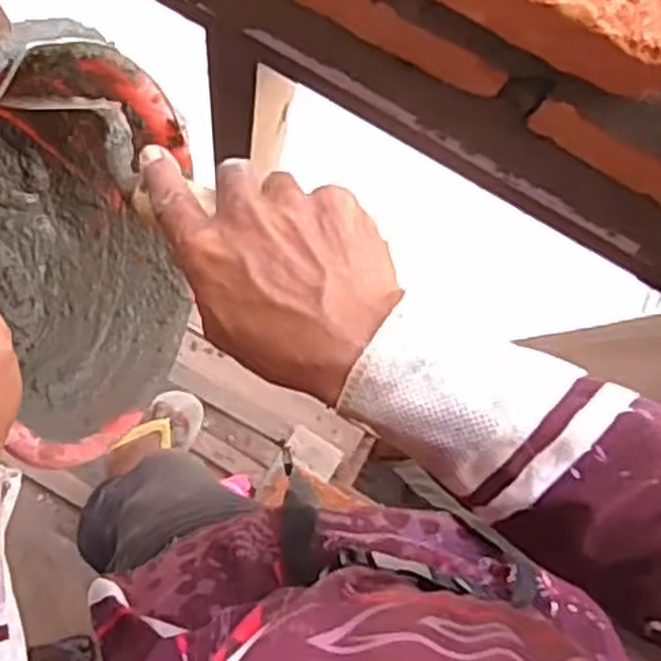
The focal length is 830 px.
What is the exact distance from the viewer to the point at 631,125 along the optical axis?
0.499 meters

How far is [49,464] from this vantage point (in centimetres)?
45.3

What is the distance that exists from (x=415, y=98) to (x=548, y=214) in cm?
12.6

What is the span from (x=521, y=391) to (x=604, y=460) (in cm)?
3.9

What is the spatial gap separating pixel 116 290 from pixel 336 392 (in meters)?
0.276

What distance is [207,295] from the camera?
1.193 feet

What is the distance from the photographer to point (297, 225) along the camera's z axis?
36.4cm

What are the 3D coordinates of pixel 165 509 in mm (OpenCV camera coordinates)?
(-137, 144, 681)

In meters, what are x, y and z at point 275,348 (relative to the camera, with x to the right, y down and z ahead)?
(-0.025, 0.007, 0.358)

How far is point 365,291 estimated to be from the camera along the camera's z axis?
0.361 metres

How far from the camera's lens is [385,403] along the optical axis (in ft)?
1.127

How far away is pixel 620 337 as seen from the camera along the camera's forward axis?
1221 mm

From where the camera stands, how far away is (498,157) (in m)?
0.579

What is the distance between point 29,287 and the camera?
1.858 feet

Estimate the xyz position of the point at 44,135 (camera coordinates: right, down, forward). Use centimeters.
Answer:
(-19.1, -13.1, 52.7)

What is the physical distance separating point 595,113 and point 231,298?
26.7 centimetres
